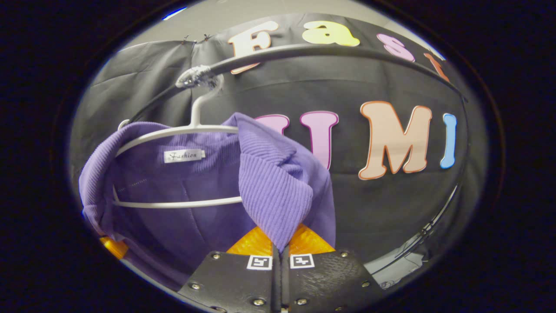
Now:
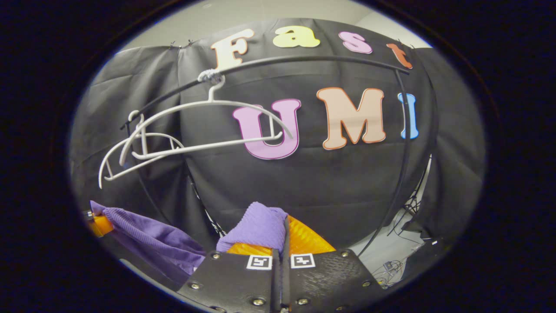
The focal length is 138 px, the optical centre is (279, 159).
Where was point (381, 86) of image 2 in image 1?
[429, 104]
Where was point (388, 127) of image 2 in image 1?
[430, 154]
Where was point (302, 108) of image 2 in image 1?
[339, 125]
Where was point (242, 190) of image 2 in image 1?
hidden
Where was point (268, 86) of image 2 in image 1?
[298, 92]
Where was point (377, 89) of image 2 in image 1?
[426, 108]
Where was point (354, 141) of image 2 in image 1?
[394, 170]
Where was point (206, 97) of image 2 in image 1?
[221, 100]
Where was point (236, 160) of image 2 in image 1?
hidden
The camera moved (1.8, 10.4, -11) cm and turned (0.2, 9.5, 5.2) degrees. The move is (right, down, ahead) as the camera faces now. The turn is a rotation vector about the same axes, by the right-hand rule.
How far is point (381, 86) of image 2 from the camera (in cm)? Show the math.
In image 1: (429, 104)
Lens distortion: too large to triangulate
Estimated depth ≈ 44.2 cm
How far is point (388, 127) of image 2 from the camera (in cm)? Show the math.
In image 1: (430, 154)
Lens distortion: too large to triangulate
Estimated depth ≈ 50.7 cm
